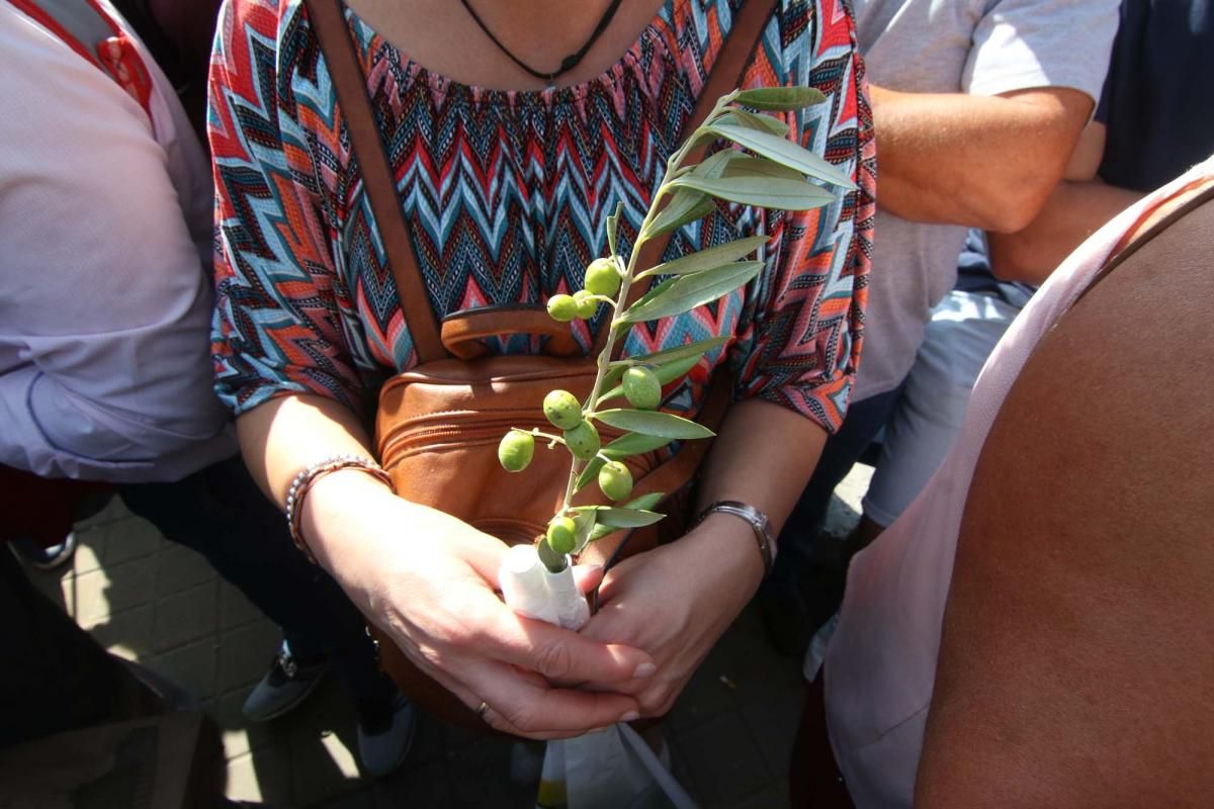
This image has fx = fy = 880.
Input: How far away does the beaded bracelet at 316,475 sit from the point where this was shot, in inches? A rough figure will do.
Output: 25 inches
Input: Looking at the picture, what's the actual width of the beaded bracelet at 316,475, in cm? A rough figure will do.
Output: 7 centimeters
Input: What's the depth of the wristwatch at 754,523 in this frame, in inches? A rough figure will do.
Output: 26 inches
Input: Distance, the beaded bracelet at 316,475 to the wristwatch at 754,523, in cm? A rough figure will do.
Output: 33 centimeters
